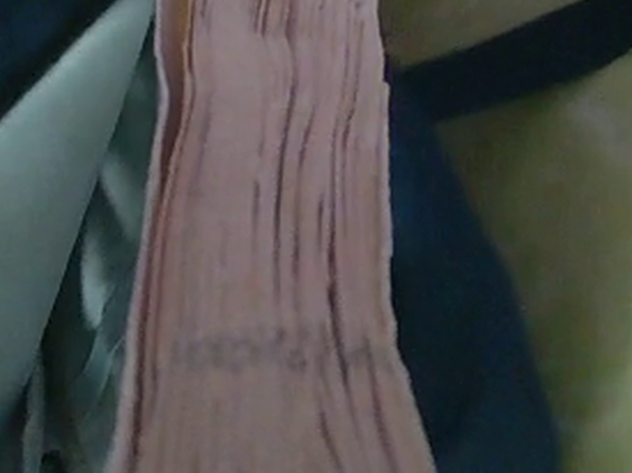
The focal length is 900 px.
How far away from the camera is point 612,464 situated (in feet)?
0.917

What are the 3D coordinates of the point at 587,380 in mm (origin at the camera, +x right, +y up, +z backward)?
(83, -44, -290)

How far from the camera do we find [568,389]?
29.5 centimetres

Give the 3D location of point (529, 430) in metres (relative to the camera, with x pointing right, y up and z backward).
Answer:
(0.061, -0.056, -0.270)

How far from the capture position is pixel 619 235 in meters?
0.287

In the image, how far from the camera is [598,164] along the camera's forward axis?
0.295 meters

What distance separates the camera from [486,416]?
26.7 centimetres

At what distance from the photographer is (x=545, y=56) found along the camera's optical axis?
316mm

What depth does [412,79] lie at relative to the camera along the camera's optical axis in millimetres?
365

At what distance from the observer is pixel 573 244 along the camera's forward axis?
300 mm

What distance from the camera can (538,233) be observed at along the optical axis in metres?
0.312
